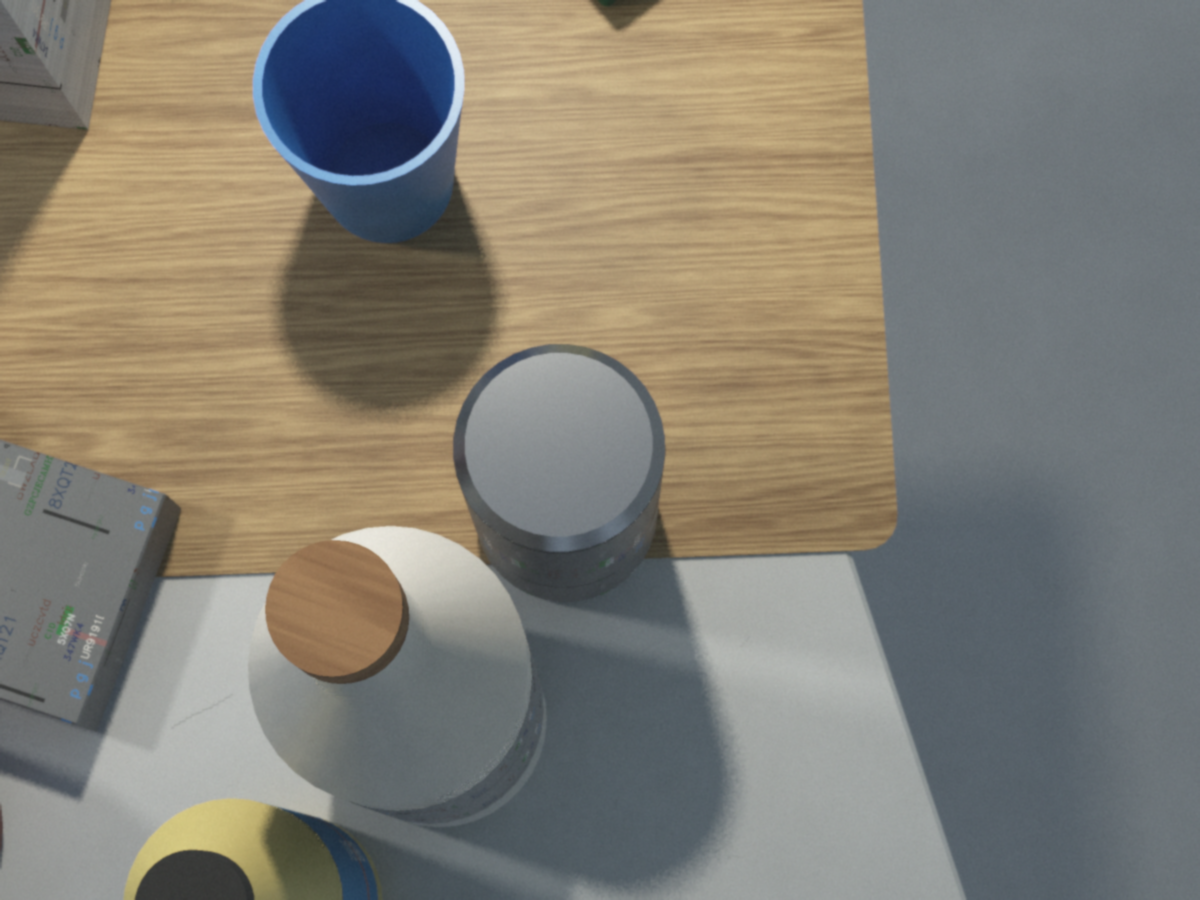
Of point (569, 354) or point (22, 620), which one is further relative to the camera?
point (22, 620)

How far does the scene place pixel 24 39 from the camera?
2.337ft

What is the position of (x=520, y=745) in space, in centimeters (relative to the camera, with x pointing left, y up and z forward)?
(2.4, -8.9, 62.9)

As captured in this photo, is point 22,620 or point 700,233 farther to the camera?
point 700,233

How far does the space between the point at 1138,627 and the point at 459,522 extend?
1055mm

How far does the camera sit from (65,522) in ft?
2.417

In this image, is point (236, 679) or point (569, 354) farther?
point (236, 679)

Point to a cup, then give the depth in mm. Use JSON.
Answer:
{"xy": [365, 110], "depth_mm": 781}

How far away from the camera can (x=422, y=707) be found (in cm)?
52.7

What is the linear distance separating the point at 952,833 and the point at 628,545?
1.050 m

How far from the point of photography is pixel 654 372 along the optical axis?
2.549ft

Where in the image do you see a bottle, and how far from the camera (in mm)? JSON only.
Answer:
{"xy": [398, 677], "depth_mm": 496}

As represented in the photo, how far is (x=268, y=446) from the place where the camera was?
0.771 meters

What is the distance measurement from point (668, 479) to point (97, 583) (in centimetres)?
20.7

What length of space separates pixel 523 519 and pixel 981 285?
3.854 ft

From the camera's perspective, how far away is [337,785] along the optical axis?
0.557 meters

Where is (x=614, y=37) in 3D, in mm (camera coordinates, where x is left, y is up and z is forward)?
(-6, 158, 804)

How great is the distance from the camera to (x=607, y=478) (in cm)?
64.4

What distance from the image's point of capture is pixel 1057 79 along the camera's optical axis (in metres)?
1.792
